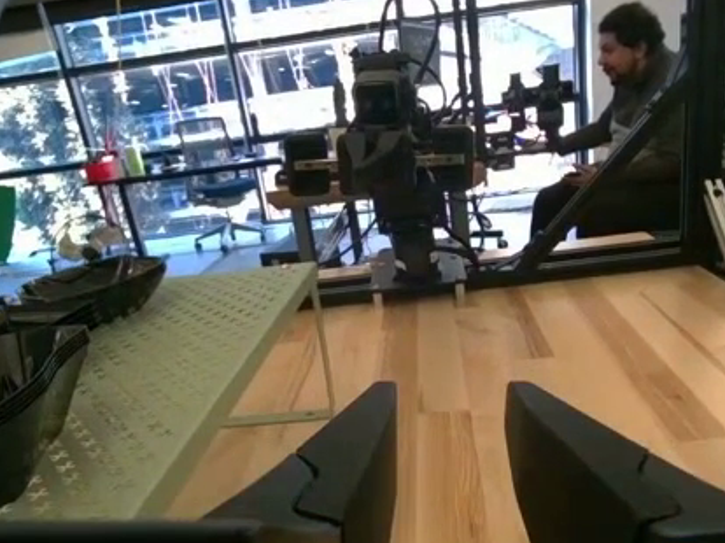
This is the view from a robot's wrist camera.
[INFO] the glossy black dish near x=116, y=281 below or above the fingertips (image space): above
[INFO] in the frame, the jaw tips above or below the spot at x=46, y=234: below
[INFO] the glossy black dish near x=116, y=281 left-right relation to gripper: left
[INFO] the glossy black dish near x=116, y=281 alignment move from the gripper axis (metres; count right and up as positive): [-0.196, -0.050]
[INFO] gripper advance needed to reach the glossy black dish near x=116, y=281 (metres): 0.251
